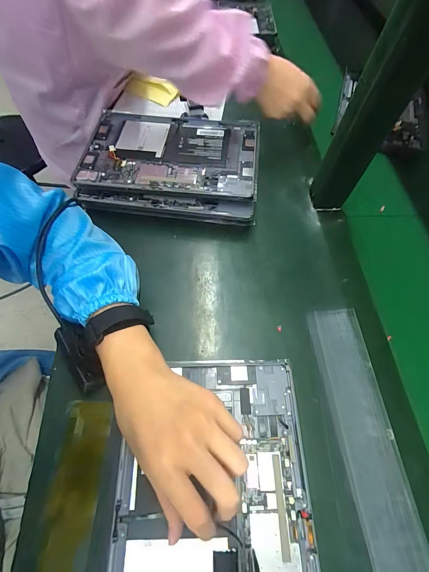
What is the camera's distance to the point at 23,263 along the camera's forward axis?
0.33m

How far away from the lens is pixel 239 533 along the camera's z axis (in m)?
0.24

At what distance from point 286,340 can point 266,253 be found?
0.14 metres

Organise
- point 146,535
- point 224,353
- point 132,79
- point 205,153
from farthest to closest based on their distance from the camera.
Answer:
1. point 132,79
2. point 205,153
3. point 224,353
4. point 146,535

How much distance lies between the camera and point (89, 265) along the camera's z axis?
310 mm

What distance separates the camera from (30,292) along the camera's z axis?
120.0cm

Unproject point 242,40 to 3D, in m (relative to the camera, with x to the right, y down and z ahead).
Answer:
(0.038, -0.333, 0.393)

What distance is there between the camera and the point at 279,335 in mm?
348

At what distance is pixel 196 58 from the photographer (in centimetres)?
39.1

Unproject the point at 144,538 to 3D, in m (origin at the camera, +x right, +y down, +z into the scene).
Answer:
(-0.057, 0.206, 0.237)

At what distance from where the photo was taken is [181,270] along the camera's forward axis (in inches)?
15.29

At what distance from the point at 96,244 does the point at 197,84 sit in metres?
0.28

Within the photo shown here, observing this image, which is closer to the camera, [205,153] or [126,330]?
[126,330]

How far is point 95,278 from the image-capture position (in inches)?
11.53

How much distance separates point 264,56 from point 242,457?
20.16 inches

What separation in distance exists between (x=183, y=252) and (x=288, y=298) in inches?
6.09

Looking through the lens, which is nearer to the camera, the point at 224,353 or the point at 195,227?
the point at 224,353

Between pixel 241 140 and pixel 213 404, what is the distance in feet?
1.30

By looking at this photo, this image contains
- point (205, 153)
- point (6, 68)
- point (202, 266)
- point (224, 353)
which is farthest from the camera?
point (6, 68)

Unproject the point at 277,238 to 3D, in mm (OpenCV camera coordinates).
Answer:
(93, -70, 433)

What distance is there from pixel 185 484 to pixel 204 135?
0.46m

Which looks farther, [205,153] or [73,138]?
[73,138]

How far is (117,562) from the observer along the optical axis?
230 millimetres
